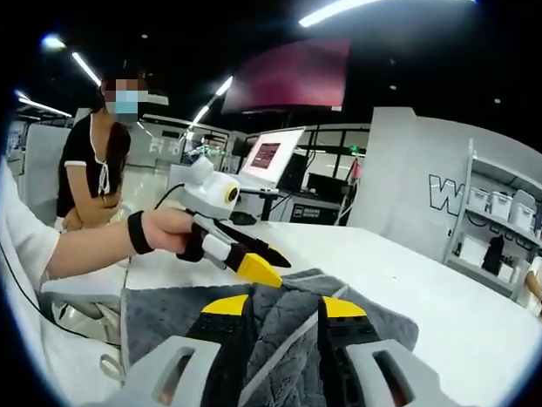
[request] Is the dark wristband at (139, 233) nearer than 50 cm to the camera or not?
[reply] Yep.
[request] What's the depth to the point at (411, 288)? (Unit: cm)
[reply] 34.6 cm.
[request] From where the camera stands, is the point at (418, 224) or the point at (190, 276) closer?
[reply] The point at (190, 276).
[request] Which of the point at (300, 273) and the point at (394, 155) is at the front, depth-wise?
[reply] The point at (300, 273).
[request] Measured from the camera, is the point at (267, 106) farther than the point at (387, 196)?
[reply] Nope.
